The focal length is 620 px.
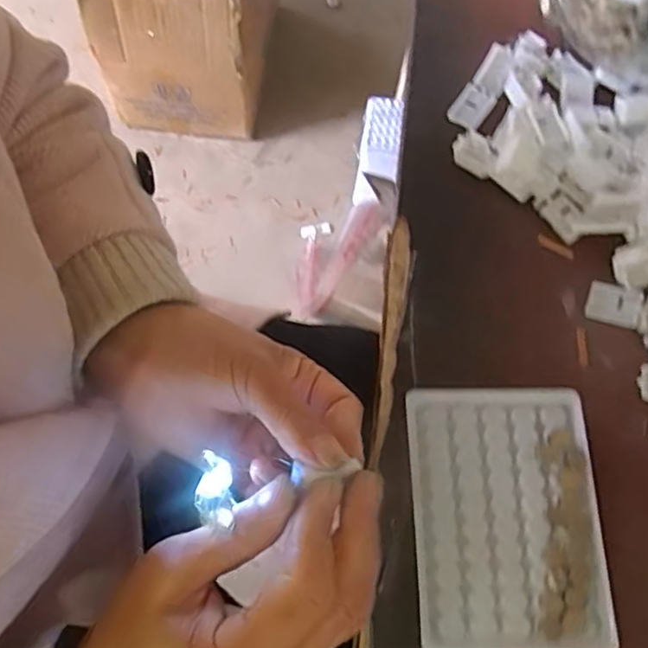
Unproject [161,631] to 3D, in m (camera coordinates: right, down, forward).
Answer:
(-0.061, 0.115, 0.221)

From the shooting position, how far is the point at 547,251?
1.251 feet

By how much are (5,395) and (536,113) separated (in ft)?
1.138

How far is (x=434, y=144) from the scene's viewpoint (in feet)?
1.332

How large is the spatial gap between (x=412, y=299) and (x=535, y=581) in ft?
0.535

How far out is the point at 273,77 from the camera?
1.355 meters

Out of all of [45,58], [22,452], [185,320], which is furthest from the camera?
[45,58]

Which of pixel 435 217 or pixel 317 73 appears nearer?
pixel 435 217

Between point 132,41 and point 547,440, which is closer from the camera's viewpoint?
point 547,440

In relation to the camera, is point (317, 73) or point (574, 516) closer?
point (574, 516)

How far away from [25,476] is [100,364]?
0.068m

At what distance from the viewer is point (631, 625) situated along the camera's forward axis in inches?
12.17

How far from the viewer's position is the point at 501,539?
31.2 cm

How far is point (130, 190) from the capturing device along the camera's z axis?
338 millimetres

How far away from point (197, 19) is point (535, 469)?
95.7cm

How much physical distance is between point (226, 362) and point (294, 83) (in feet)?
3.910

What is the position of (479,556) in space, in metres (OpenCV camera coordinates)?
(0.078, 0.117, 0.309)

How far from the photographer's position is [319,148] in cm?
126.9

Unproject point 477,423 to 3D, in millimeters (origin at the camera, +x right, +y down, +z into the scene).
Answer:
(82, 54, 337)

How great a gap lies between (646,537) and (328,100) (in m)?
1.164

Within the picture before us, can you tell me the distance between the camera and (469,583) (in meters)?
0.305

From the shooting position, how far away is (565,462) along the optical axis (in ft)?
1.073

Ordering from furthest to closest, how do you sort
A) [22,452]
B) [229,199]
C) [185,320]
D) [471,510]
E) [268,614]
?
[229,199], [471,510], [185,320], [22,452], [268,614]
